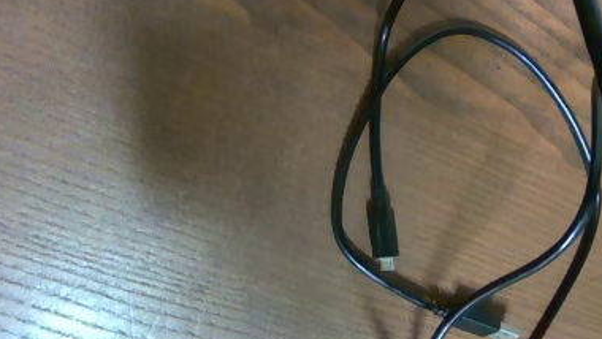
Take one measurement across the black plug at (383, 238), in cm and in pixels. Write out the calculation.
Physical size: about 3.6 cm
Endpoints: (377, 189), (387, 269)
Size in pixels = sqrt((387 - 377)^2 + (269 - 189)^2) = 81 px
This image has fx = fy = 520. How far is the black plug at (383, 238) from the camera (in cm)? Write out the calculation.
Depth = focal length * physical size / size in pixels = 520 * 3.6 / 81 = 23.1 cm
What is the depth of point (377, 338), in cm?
23.5
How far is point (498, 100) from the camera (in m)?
0.24
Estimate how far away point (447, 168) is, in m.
0.24
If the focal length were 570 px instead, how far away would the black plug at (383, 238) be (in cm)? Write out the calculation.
Depth = focal length * physical size / size in pixels = 570 * 3.6 / 81 = 25.3 cm
